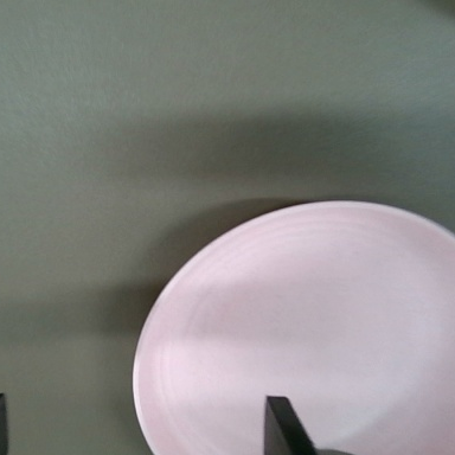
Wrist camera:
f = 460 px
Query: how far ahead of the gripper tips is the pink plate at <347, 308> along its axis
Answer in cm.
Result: 9.3 centimetres.
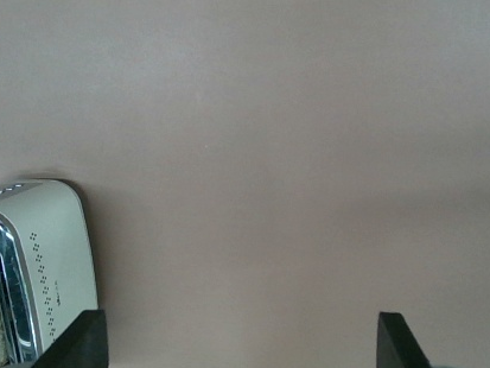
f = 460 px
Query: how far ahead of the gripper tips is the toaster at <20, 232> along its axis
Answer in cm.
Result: 33.7 centimetres.
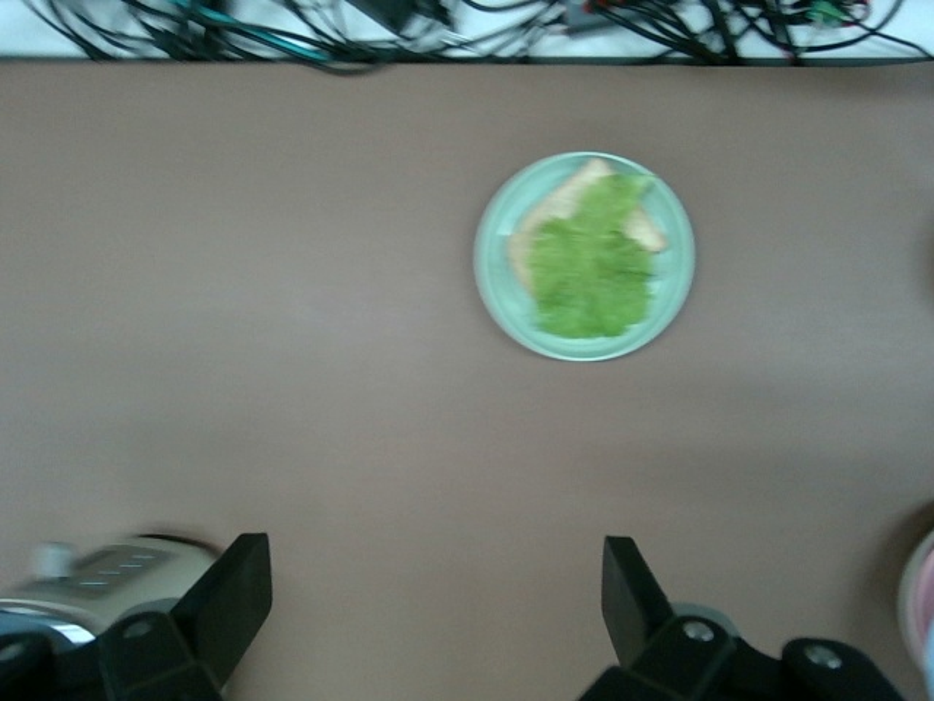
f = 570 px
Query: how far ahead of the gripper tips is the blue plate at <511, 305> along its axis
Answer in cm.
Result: 39.5 centimetres.
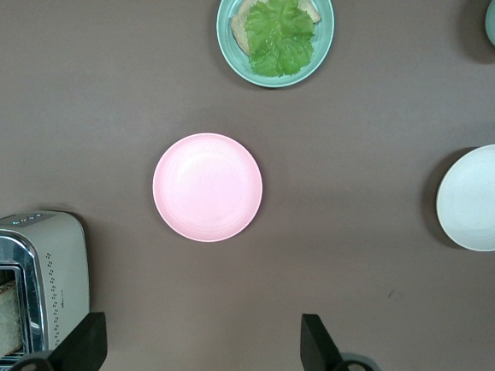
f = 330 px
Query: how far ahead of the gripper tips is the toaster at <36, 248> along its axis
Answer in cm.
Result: 31.3 centimetres.
